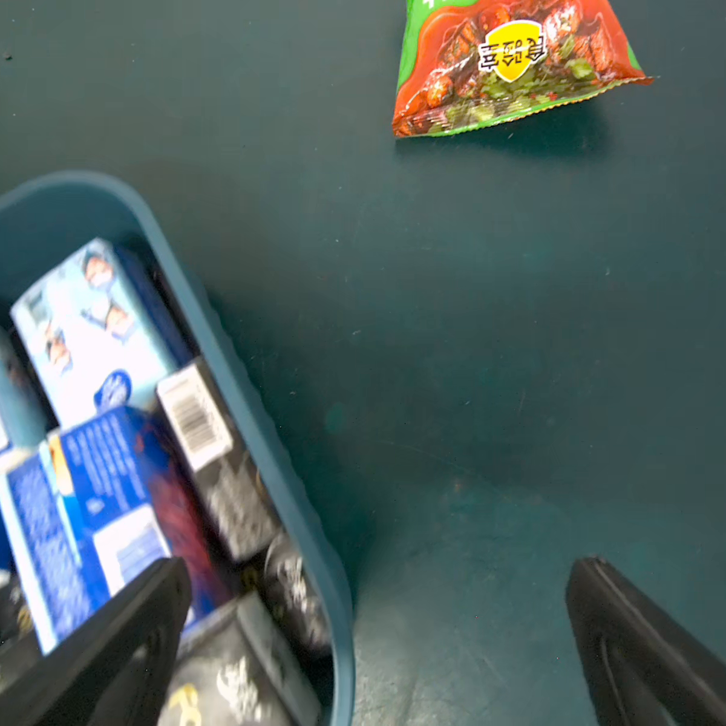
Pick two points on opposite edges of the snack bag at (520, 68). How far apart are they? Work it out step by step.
Actual size ≈ 12.3 cm
Edge pixels: (400, 68), (640, 68)
Size in pixels = 640 - 400 = 240 px
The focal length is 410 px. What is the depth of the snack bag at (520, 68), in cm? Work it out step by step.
Distance = focal length × actual size / size in pixels = 410 × 12.3 / 240 = 21.0 cm
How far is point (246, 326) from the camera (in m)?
0.22
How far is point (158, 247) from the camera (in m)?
0.16
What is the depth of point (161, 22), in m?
0.29
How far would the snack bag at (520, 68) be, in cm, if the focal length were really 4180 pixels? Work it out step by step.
Distance = focal length × actual size / size in pixels = 4180 × 12.3 / 240 = 214.2 cm
